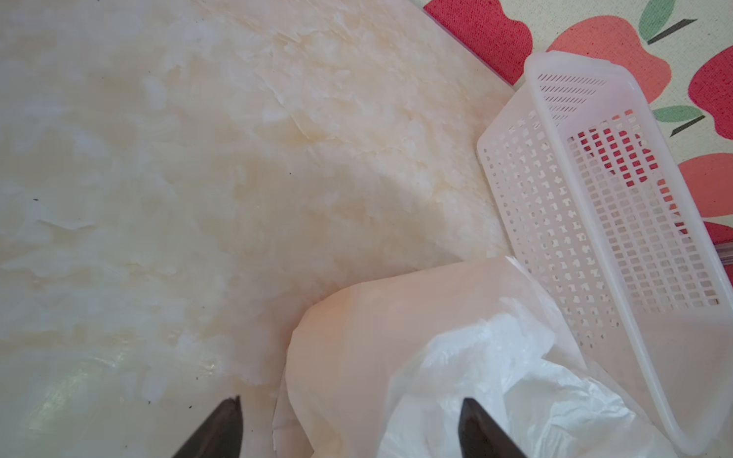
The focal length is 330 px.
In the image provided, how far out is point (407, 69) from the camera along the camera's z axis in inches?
15.57

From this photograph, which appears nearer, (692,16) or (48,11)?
(48,11)

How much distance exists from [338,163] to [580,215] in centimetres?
21.5

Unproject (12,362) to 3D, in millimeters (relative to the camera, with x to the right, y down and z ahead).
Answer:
(-186, 65, 165)

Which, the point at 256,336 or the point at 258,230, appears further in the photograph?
the point at 258,230

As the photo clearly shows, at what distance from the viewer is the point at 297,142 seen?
0.954 feet

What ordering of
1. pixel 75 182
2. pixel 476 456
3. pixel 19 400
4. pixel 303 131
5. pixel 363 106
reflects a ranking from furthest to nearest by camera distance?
pixel 363 106, pixel 303 131, pixel 75 182, pixel 19 400, pixel 476 456

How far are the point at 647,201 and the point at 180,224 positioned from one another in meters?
0.554

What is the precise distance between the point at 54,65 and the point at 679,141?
814 mm

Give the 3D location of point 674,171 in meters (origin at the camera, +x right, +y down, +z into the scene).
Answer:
(0.388, -0.068, 0.440)

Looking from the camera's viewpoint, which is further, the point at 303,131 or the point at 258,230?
the point at 303,131

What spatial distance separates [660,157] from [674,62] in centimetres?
14.2

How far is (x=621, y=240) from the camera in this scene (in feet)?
1.582

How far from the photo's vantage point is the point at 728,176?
61.4 cm

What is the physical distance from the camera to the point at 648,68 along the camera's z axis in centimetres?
49.2

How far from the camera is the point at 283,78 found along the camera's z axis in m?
0.301

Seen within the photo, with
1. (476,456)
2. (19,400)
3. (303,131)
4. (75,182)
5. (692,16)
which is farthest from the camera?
(692,16)

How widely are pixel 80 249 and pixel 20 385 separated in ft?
0.232

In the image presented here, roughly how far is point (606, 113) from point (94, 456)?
622 millimetres

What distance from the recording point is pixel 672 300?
17.93 inches

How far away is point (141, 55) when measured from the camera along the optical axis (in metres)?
0.240

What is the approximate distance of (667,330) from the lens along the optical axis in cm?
45.4

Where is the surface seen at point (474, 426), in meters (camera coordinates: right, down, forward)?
(0.026, 0.045, 0.083)
